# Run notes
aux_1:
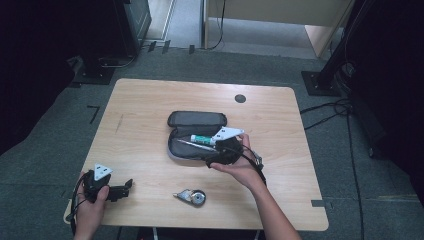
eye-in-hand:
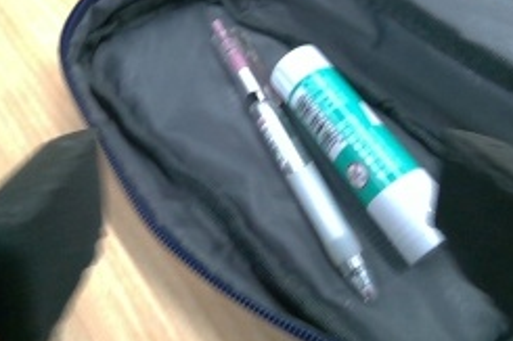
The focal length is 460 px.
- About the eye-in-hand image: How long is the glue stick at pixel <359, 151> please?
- 0.094 m
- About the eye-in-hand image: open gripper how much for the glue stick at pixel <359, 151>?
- 0.024 m
